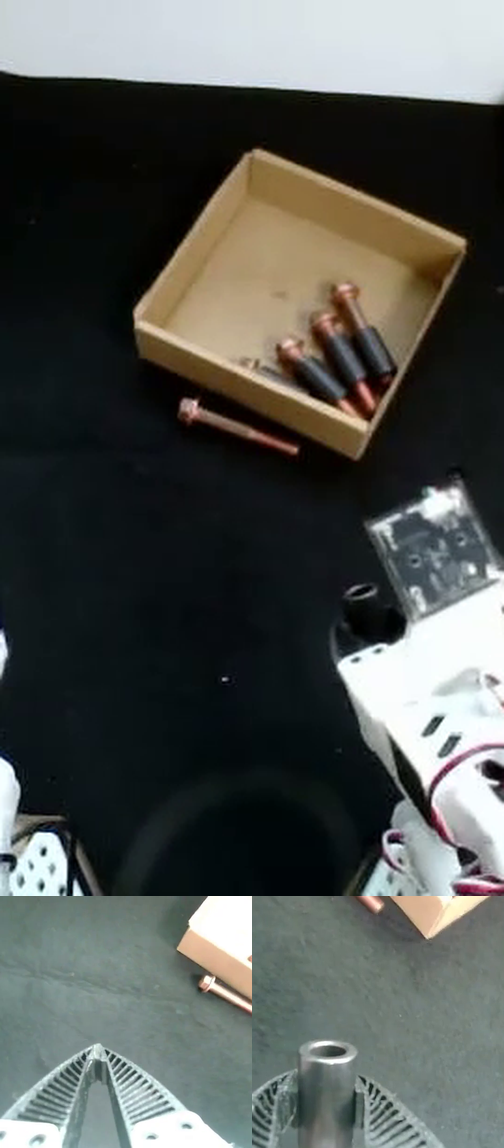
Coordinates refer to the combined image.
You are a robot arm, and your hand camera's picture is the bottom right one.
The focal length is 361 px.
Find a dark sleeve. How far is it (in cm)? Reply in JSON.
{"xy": [326, 1114], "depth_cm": 11.8}
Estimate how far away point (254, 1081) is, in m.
0.212
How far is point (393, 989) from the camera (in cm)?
23.4
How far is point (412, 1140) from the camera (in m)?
0.094
